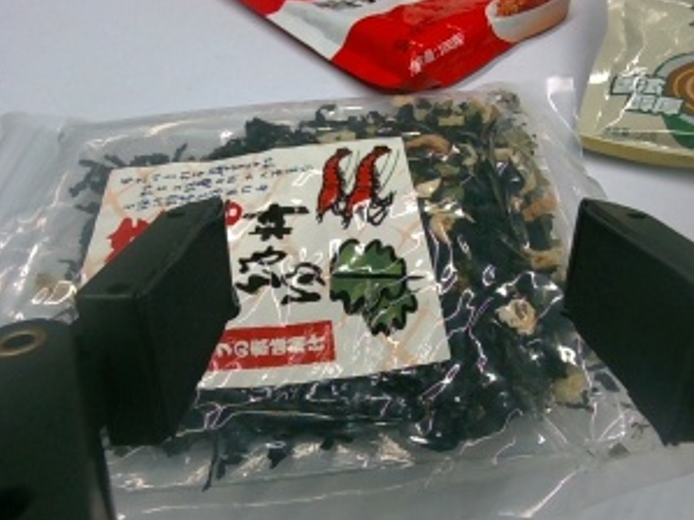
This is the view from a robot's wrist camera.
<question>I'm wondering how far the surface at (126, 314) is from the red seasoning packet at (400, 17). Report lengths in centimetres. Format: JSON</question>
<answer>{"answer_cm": 24.5}</answer>
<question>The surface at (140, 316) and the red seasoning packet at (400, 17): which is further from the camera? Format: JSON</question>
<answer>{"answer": "red seasoning packet at (400, 17)"}</answer>
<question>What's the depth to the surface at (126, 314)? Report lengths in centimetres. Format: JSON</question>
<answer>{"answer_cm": 7.4}</answer>
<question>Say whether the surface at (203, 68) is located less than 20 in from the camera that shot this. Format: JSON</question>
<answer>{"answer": true}</answer>
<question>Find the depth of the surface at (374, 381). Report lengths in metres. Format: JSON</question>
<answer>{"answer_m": 0.151}</answer>
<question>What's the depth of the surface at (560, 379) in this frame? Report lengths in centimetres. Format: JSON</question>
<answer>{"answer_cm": 15.2}</answer>
